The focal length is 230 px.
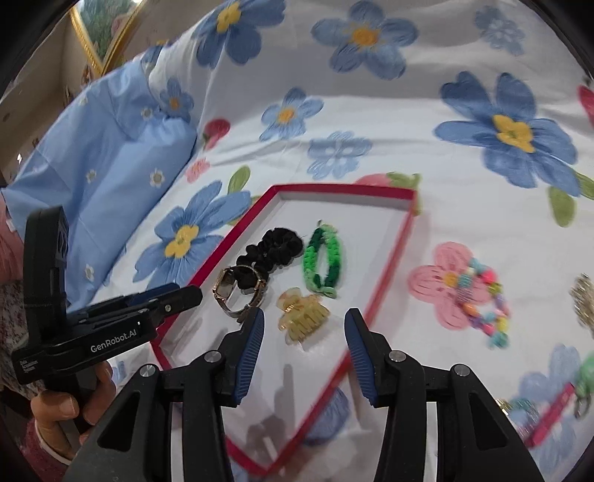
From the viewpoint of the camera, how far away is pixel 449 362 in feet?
0.417

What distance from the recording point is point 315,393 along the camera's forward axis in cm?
15.2

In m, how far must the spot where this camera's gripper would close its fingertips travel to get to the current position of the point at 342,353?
0.063

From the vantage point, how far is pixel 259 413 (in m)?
0.154

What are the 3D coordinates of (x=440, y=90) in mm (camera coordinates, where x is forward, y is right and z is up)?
(259, 235, 279)

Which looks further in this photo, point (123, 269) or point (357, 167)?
point (123, 269)

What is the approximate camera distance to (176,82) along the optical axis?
0.439 meters

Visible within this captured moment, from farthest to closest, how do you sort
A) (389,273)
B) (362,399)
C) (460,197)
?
(460,197), (389,273), (362,399)

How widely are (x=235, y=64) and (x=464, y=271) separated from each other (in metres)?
0.557

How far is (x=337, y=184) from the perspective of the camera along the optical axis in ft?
0.893

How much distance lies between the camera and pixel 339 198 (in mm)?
279

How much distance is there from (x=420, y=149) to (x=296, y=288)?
25.1 centimetres

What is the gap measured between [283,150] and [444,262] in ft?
1.105

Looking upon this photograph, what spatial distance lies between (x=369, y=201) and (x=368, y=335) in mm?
198

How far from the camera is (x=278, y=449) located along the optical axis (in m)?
0.127

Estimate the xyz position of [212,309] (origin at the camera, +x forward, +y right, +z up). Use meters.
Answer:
(0.253, -0.107, -0.066)

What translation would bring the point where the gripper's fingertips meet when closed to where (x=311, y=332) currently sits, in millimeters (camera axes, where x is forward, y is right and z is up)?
(60, 7, -31)

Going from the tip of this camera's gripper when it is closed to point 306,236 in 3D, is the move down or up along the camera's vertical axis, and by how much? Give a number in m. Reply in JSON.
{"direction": "up", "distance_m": 0.057}

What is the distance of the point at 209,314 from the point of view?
25.0 centimetres

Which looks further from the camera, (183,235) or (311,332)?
(183,235)

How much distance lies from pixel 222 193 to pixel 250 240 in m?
0.167

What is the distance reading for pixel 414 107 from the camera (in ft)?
0.966

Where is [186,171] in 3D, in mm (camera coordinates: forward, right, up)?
(534, -313, 224)

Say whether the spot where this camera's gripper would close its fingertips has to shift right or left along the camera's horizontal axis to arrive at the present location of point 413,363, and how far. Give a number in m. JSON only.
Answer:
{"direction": "right", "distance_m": 0.040}

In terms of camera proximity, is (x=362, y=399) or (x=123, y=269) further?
(x=123, y=269)

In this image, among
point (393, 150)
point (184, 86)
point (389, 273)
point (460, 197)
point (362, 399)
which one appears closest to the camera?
point (362, 399)

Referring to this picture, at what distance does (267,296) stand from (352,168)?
0.216m
